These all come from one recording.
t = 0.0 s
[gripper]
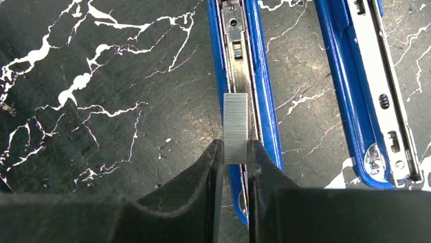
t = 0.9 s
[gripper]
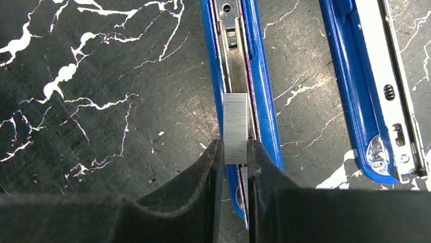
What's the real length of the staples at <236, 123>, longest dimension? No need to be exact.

About 0.04 m.

